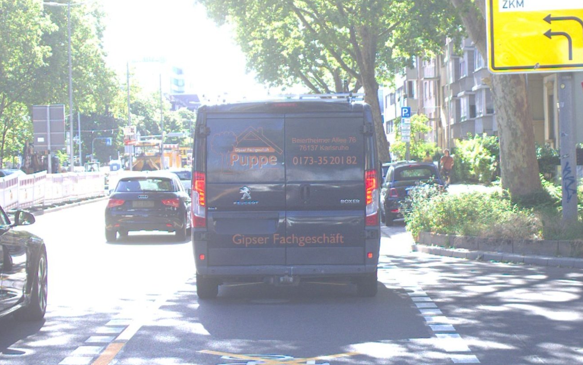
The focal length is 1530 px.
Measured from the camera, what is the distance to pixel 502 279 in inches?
764

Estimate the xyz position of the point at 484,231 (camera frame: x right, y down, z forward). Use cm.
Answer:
(317, 80, 2508)

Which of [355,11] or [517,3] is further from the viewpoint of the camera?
[355,11]

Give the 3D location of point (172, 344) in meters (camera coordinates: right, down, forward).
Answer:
(-1.00, 1.34, 12.80)

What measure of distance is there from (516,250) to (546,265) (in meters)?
1.47

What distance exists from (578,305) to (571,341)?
3.09m

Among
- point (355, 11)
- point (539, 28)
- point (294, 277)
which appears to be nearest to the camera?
point (294, 277)

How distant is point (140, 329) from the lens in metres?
13.9

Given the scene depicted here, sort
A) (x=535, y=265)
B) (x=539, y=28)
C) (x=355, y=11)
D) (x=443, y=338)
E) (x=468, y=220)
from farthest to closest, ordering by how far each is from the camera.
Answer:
(x=355, y=11) → (x=468, y=220) → (x=539, y=28) → (x=535, y=265) → (x=443, y=338)

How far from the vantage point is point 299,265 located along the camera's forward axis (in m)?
15.9

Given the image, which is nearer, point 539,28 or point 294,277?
point 294,277

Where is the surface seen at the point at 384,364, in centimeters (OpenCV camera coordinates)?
(71, 138, 1171)

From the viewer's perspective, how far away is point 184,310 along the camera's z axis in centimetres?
1579

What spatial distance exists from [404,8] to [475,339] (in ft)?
191

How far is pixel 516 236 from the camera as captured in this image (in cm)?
2403

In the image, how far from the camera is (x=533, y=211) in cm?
2703

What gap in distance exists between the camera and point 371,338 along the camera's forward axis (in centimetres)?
1330

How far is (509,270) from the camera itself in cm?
2123

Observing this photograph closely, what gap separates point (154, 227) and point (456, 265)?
1013cm

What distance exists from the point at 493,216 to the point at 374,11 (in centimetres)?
3312

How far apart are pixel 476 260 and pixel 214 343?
11.7m

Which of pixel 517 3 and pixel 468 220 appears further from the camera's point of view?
pixel 468 220

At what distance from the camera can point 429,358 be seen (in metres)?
12.1
